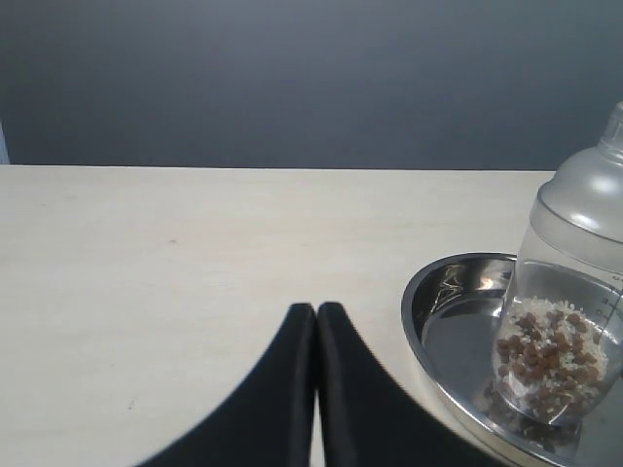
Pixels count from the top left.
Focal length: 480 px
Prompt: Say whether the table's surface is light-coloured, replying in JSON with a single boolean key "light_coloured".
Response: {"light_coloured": true}

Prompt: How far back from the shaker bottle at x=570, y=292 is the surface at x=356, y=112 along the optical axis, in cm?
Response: It's 70.0 centimeters farther away.

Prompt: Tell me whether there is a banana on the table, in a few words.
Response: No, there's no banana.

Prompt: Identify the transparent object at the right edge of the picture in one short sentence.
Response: It is a clear container with small brown and whitish pieces in the bottom.

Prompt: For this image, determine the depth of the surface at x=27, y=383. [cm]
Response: Approximately 34.3 centimeters.

